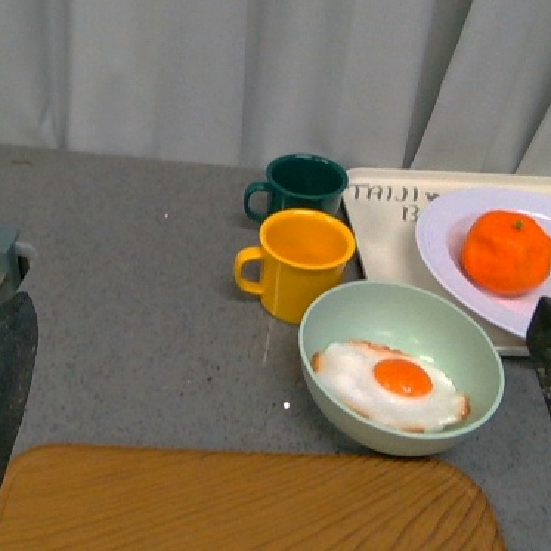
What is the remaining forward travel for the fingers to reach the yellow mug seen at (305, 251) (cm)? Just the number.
33.8
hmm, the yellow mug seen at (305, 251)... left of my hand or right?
right
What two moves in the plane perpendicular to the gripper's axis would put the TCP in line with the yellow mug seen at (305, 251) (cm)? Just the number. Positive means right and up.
[6.0, -22.0]
